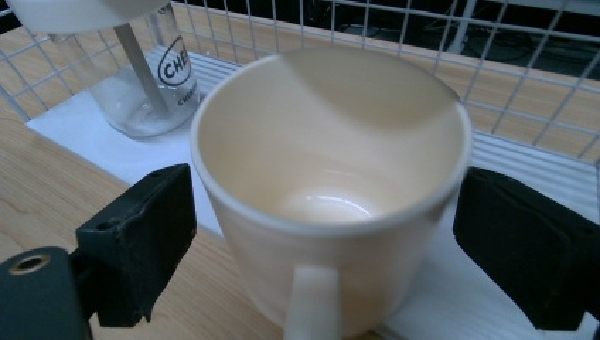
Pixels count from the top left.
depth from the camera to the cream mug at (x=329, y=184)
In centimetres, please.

15.5 centimetres

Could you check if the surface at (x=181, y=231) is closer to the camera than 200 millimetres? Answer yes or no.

Yes

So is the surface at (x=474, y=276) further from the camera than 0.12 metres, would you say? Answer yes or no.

Yes

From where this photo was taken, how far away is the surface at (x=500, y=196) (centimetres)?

7.5 centimetres

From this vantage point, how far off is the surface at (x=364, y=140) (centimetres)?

12.9 centimetres

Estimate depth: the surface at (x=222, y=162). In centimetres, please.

10.0 centimetres

